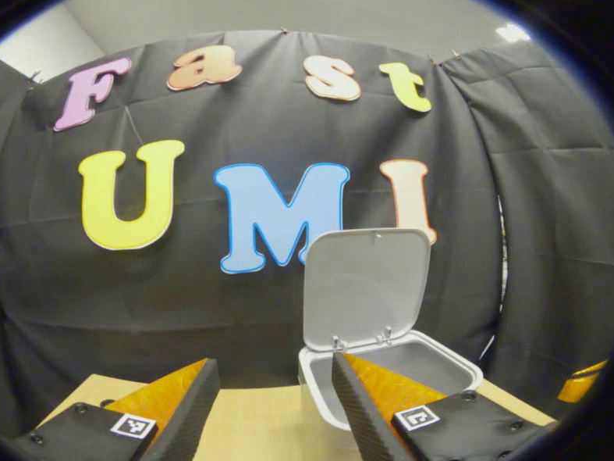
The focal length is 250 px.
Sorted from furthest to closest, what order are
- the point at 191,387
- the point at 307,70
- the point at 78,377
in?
the point at 307,70, the point at 78,377, the point at 191,387

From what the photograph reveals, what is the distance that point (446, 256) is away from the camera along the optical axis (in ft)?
2.548

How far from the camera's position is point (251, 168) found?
0.695 meters

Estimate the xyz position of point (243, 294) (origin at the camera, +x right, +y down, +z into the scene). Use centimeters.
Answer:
(-17.2, 19.7, 64.3)

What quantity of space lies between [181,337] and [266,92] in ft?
3.061

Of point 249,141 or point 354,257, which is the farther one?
point 249,141

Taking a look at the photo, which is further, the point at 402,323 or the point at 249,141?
the point at 249,141

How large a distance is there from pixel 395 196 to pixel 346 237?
0.538 metres

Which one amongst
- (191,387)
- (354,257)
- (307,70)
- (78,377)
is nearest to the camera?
(191,387)

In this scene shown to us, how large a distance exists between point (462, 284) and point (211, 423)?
898 mm

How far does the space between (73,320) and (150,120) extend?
2.586 feet

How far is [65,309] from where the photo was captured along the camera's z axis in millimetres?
468

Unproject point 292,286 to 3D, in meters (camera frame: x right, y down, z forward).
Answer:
(-0.037, 0.176, 0.681)

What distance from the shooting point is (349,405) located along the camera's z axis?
95 mm

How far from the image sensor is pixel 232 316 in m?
0.627

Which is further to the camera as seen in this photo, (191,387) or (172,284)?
(172,284)

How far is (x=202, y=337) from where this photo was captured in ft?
1.960

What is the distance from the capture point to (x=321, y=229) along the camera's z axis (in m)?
0.724

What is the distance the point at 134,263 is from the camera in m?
0.571

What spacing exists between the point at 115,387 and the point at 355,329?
0.719m

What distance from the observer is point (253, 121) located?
71.6 centimetres

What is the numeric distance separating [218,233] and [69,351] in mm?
719

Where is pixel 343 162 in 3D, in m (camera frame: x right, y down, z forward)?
(0.122, -0.245, 0.773)
